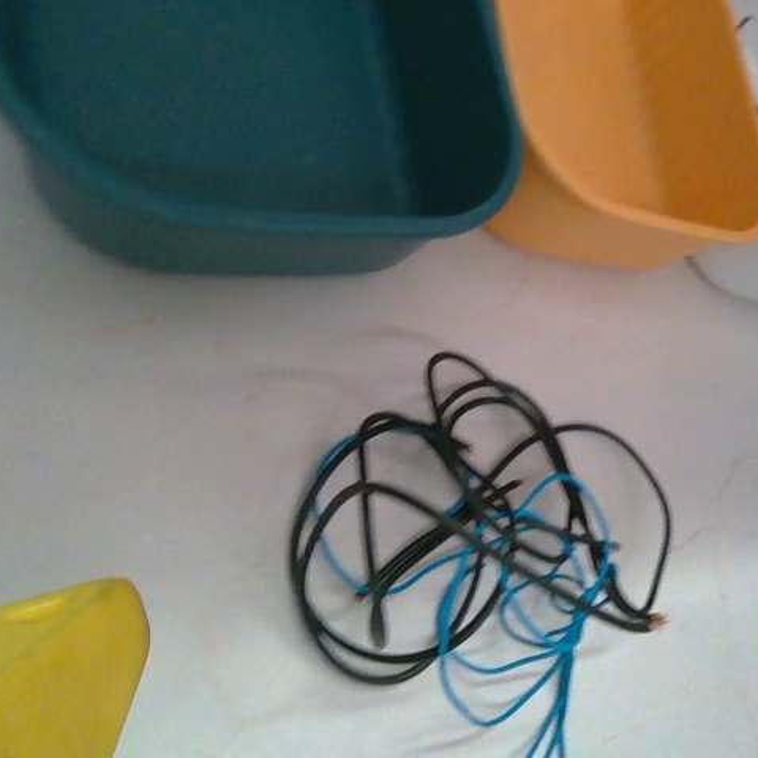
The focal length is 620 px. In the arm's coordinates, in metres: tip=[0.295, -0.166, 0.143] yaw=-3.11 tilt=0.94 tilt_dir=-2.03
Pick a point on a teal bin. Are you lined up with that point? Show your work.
Teal bin: pixel (202, 135)
Going straight down, the gripper lands at: (237, 605)
Offset right in the image: about -0.032 m
Offset up in the image: about 0.166 m
Image right, in the arm's axes = (cos(yaw), sin(yaw)) = (cos(-3.11), sin(-3.11)) = (-1.000, -0.032)
Image up, in the arm's axes = (-sin(yaw), cos(yaw)) = (0.032, -1.000)
Move = offset right * image right + offset up * image up = -0.032 * (-1.000, -0.032) + 0.166 * (0.032, -1.000) = (0.037, -0.165) m
New position = tip + move = (0.295, -0.166) + (0.037, -0.165) = (0.332, -0.331) m
Distance to move = sqrt(0.037^2 + (-0.165)^2) = 0.169 m
Lined up (within 0.02 m)? 0.169 >= 0.02, so no
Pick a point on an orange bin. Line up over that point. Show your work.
Orange bin: pixel (645, 172)
Going straight down, the gripper lands at: (237, 605)
Offset right in the image: about 0.206 m
Offset up in the image: about 0.238 m
Image right, in the arm's axes = (cos(yaw), sin(yaw)) = (cos(-3.11), sin(-3.11)) = (-1.000, -0.032)
Image up, in the arm's axes = (-sin(yaw), cos(yaw)) = (0.032, -1.000)
Move = offset right * image right + offset up * image up = 0.206 * (-1.000, -0.032) + 0.238 * (0.032, -1.000) = (-0.198, -0.245) m
New position = tip + move = (0.295, -0.166) + (-0.198, -0.245) = (0.097, -0.411) m
Distance to move = sqrt((-0.198)^2 + (-0.245)^2) = 0.315 m
Lined up to begin with (within 0.02 m)? 0.315 >= 0.02, so no
